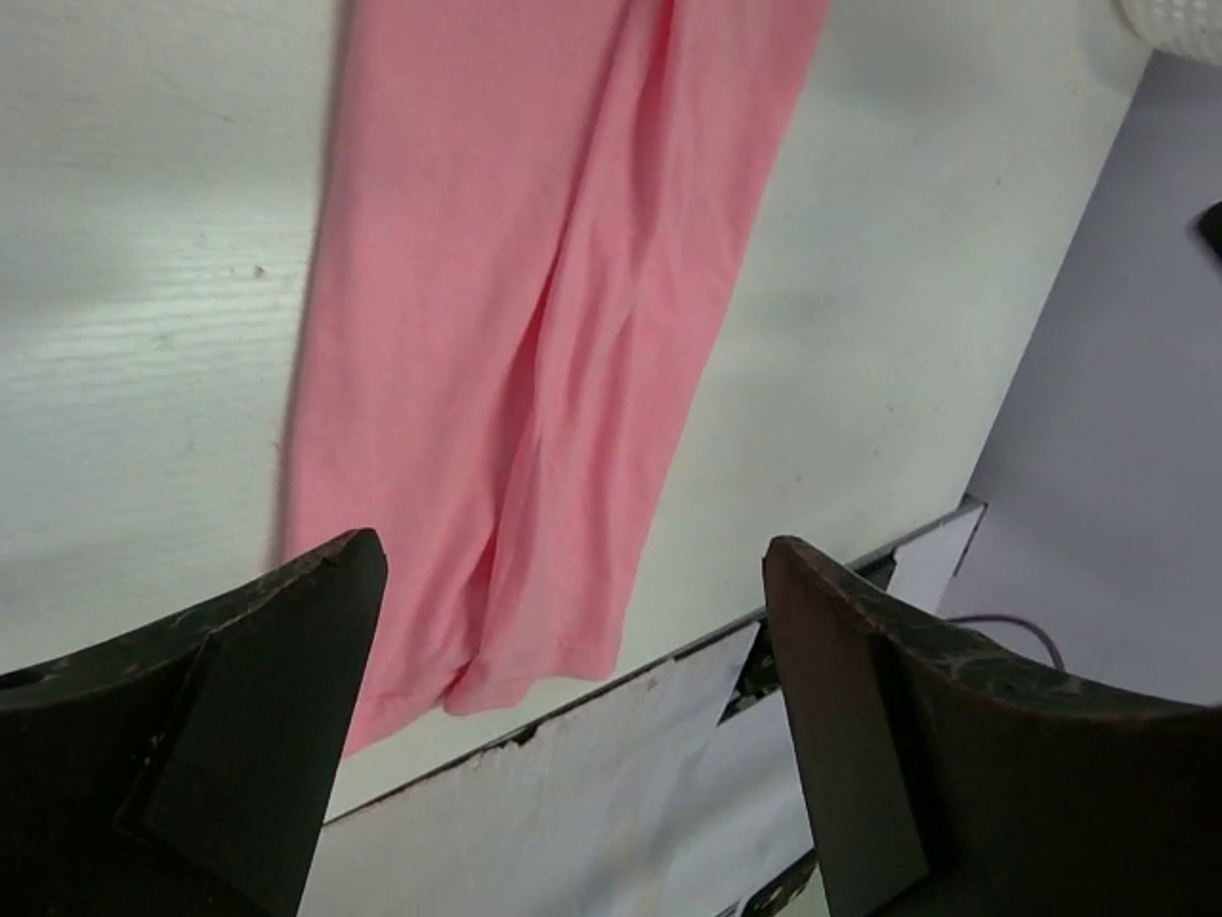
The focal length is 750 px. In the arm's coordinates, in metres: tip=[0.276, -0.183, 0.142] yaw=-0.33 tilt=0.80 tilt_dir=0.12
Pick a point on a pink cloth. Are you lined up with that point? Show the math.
Pink cloth: at (548, 167)
Spot straight below the gripper: (304, 358)
Offset right in the image ≈ 0.091 m
Offset up in the image ≈ 0.044 m
Image right, in the arm's axes = (cos(yaw), sin(yaw)) = (cos(-0.33), sin(-0.33)) = (0.946, -0.324)
Image up, in the arm's axes = (-sin(yaw), cos(yaw)) = (0.324, 0.946)
Move = offset right · image right + offset up · image up = 0.091 · (0.946, -0.324) + 0.044 · (0.324, 0.946) = (0.100, 0.012) m
Goal = tip + move = (0.276, -0.183) + (0.100, 0.012) = (0.376, -0.171) m
Distance to move = √(0.100² + 0.012²) = 0.101 m
Lined up (within 0.02 m)? 0.101 ≥ 0.02, so no
